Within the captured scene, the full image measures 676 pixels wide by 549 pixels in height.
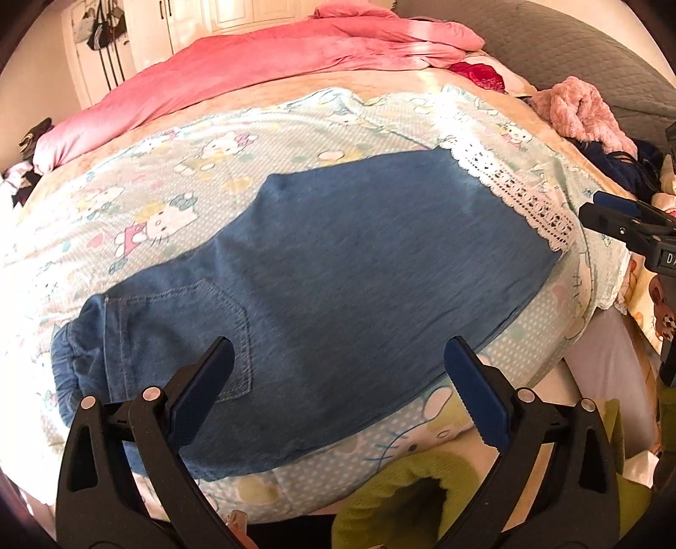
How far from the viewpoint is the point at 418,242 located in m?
0.215

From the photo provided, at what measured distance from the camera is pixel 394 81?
0.604 m

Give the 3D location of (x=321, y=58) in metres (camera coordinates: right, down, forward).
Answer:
(-0.049, -0.654, 0.608)

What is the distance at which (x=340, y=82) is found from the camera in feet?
1.785

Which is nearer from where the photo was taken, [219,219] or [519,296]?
[519,296]

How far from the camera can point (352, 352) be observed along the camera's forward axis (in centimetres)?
16.5

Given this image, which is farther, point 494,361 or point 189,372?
point 494,361

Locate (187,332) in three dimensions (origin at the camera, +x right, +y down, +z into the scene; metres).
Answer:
(-0.109, 0.045, 0.162)

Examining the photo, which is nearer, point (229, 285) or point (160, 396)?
point (160, 396)

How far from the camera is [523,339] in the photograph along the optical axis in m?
0.174

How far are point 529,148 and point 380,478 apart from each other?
1.956 ft

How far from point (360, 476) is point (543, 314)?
8.12 inches

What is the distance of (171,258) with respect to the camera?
22.0cm

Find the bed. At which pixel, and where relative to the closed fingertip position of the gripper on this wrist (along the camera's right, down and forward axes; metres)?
(262, 89), offset (-0.188, -0.488, 0.389)

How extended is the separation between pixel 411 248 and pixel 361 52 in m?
0.874

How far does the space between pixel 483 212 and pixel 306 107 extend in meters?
0.370

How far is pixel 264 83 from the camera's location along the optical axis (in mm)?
557

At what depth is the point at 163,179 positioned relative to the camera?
0.298 m
